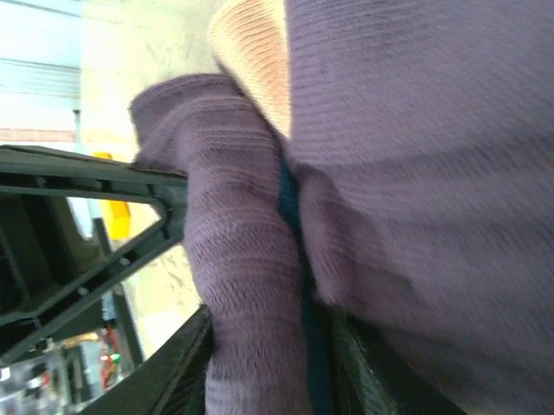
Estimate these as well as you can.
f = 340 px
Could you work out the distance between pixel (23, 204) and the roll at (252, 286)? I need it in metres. 0.086
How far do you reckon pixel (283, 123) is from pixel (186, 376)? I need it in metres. 0.066
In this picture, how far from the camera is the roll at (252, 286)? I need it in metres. 0.076
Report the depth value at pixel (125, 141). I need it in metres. 0.286
